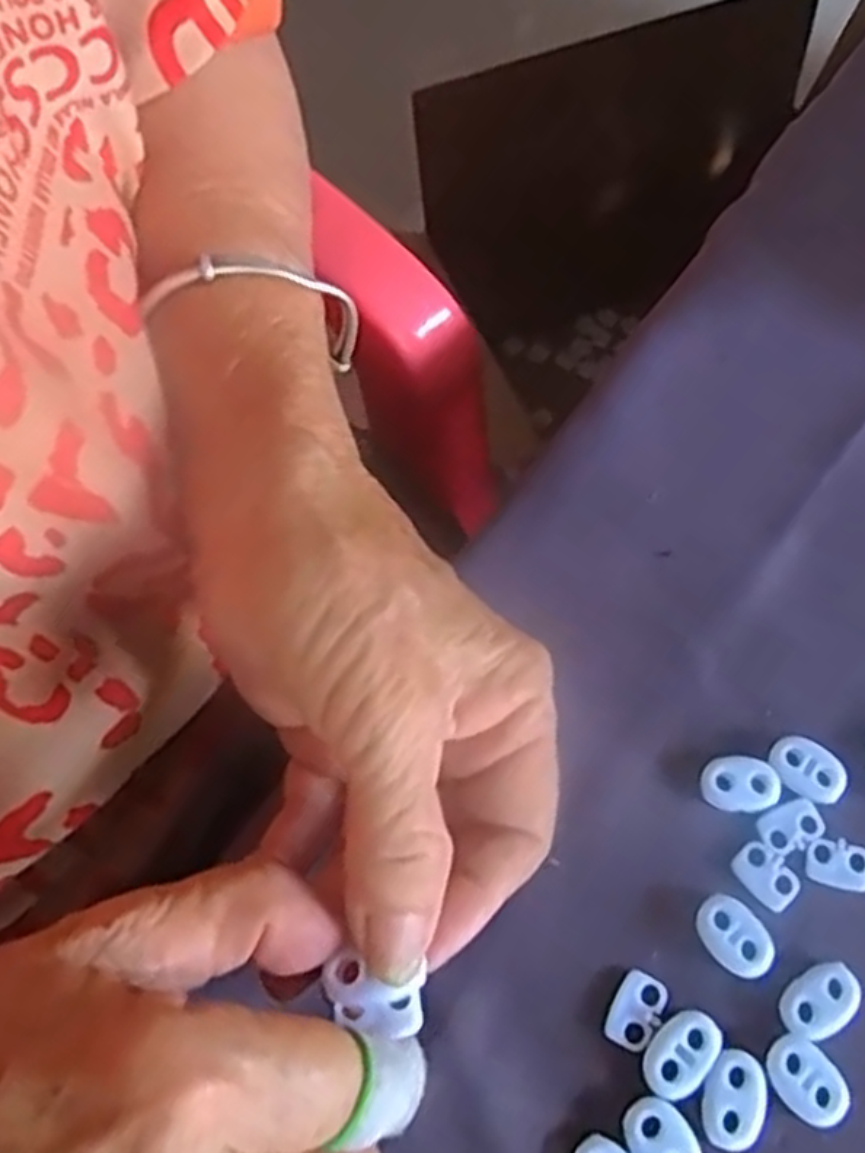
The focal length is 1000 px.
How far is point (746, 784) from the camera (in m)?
0.28
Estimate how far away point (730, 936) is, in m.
0.27
